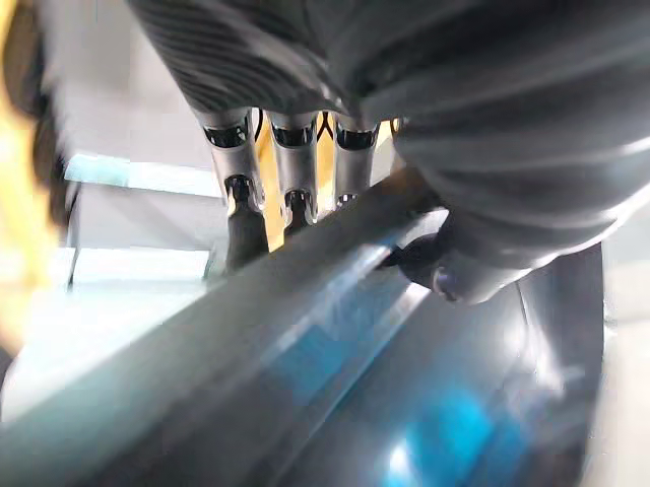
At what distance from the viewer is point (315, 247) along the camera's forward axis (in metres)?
0.09

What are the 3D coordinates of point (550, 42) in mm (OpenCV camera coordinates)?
(34, -34, 48)

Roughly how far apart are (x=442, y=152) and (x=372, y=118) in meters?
0.02

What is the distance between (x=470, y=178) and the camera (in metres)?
0.07

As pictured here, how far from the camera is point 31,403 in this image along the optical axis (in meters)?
0.06

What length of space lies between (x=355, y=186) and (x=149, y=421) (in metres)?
0.12

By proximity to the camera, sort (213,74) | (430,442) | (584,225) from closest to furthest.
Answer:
(584,225), (213,74), (430,442)

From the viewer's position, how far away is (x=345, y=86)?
0.07 m

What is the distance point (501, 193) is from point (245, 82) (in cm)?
7.9

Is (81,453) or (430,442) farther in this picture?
(430,442)

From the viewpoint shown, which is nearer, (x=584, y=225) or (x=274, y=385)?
(x=584, y=225)

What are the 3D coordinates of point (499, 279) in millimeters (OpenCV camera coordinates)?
(42, 6, 79)

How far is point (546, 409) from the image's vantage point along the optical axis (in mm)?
206

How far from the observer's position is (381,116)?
0.236 ft

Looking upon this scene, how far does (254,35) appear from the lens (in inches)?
3.00

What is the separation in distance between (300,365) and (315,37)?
0.355 ft

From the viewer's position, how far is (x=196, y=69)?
90mm

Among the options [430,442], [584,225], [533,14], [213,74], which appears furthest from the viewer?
[430,442]

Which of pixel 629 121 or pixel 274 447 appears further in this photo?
pixel 274 447

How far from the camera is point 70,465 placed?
6.3cm

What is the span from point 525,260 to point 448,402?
0.362 ft

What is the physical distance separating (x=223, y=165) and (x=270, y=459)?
0.382 ft

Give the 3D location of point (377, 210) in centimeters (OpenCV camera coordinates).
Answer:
(1.3, -1.5, 10.0)
